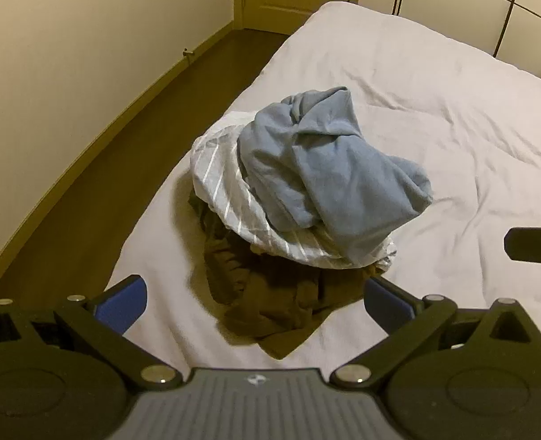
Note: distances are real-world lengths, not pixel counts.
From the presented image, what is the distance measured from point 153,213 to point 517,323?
483mm

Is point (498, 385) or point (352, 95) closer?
point (498, 385)

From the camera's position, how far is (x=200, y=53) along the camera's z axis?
7.078ft

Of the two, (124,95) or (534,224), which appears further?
(124,95)

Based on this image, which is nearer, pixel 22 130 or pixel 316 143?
pixel 316 143

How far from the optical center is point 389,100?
29.52 inches

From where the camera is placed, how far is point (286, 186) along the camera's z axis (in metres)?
0.360

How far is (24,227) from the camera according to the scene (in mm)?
1124

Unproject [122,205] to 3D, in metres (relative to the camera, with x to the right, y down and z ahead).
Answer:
(-0.645, -0.060, 1.333)

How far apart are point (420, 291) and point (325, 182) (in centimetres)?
25.5

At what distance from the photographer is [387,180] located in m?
0.343

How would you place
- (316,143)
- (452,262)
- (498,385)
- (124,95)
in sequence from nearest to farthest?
(498,385)
(316,143)
(452,262)
(124,95)

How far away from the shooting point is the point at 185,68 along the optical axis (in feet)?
6.663

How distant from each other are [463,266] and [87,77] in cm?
154.9

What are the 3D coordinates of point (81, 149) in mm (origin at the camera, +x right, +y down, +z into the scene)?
(-900, -326, 1356)

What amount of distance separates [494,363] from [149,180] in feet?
4.971

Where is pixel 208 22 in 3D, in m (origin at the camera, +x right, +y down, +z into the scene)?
(-0.455, -1.469, 2.112)

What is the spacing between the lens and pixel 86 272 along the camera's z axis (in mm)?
1139

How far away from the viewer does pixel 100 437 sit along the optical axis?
4.1 centimetres

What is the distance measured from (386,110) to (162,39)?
154.1 cm

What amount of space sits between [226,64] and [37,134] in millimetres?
1447

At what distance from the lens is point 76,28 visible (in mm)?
1028

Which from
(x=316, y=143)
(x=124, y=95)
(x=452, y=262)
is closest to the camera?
(x=316, y=143)
